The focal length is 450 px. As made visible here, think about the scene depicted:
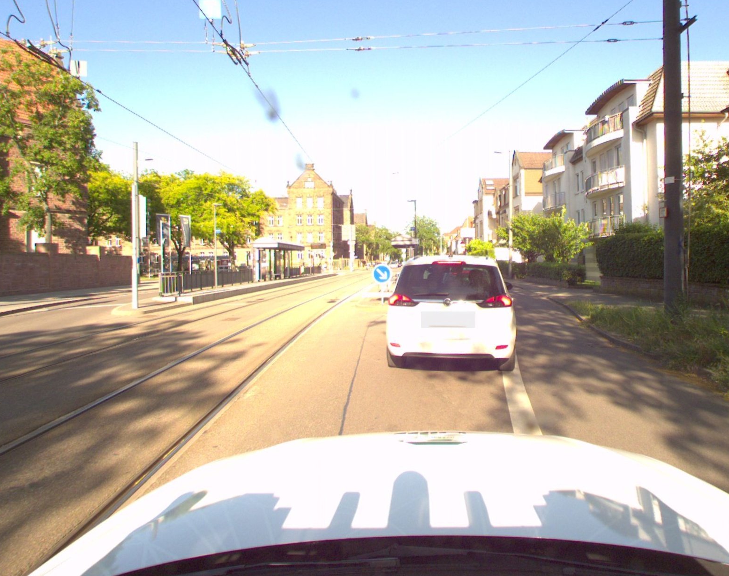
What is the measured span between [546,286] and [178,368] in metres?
20.5

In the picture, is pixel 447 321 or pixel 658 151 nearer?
pixel 447 321

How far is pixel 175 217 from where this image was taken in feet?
182

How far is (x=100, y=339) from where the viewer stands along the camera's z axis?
10557 mm

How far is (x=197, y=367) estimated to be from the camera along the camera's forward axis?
7.36 metres

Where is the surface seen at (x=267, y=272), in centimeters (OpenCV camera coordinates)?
(-705, -122, 3585)

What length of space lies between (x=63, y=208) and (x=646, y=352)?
44.8 meters

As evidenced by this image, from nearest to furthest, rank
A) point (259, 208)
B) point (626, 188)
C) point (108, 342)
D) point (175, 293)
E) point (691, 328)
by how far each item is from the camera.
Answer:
point (691, 328)
point (108, 342)
point (175, 293)
point (626, 188)
point (259, 208)

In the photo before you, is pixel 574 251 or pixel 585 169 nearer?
pixel 574 251

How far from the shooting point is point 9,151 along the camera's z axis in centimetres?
3747

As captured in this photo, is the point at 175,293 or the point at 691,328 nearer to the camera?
the point at 691,328

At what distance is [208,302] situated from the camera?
19.8 meters

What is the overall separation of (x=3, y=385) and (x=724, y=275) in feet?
47.9

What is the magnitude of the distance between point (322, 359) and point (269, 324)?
4.93 m

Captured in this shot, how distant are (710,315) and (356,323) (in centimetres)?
743

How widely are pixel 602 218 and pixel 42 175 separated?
37.2 meters

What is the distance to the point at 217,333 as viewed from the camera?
1076 centimetres

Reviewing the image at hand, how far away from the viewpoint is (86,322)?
13.6 m

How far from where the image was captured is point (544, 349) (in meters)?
7.74

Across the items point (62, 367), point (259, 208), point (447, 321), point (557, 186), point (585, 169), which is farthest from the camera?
point (259, 208)

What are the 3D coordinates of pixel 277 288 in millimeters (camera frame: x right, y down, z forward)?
(-5043, -23, 28756)

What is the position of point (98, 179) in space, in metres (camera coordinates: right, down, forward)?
(-31.04, -12.92, 58.17)

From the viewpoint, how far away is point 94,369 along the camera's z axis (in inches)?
294
